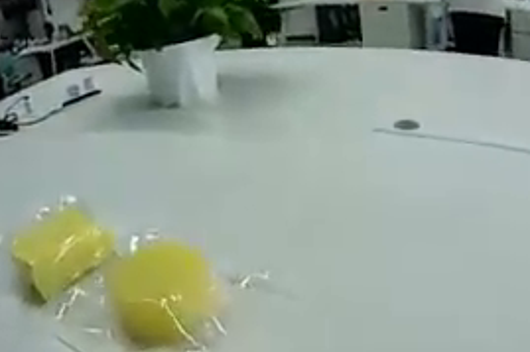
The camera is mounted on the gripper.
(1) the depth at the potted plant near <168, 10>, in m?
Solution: It's 0.627 metres away.
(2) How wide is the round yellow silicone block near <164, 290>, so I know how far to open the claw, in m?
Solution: The round yellow silicone block near <164, 290>: about 0.075 metres.
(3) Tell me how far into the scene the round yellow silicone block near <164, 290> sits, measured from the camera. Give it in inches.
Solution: Somewhere near 11.0 inches.
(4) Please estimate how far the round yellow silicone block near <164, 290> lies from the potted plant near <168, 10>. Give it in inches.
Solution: The distance is about 20.8 inches.
